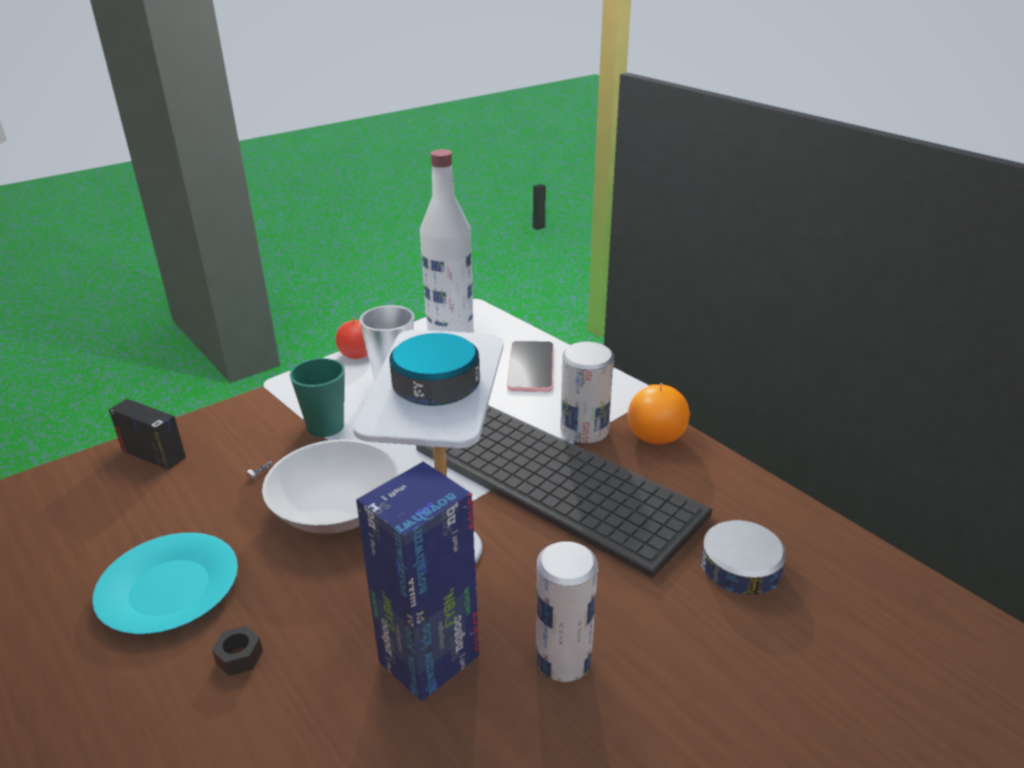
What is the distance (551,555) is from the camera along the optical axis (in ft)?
2.36

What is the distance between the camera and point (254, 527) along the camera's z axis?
37.44 inches

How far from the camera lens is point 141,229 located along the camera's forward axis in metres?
4.04

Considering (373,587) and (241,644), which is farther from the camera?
(241,644)

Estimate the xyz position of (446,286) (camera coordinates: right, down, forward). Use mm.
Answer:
(-99, -148, 1240)

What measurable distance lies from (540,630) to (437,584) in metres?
0.11

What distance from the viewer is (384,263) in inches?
144.35

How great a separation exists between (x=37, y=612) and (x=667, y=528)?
67.2 centimetres

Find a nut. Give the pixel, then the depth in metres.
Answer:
(240, 658), 0.769 metres

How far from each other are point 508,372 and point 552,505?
0.32 meters

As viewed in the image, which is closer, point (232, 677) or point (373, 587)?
point (373, 587)

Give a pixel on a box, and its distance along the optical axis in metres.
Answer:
(421,576), 0.677 metres

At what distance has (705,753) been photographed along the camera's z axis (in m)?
0.70

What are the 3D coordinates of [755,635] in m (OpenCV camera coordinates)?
(0.242, 0.249, 0.812)

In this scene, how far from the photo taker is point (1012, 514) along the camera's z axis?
1.11m

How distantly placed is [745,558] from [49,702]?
68.5cm

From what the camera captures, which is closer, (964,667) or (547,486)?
(964,667)

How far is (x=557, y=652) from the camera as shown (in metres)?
0.74

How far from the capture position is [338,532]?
923 mm
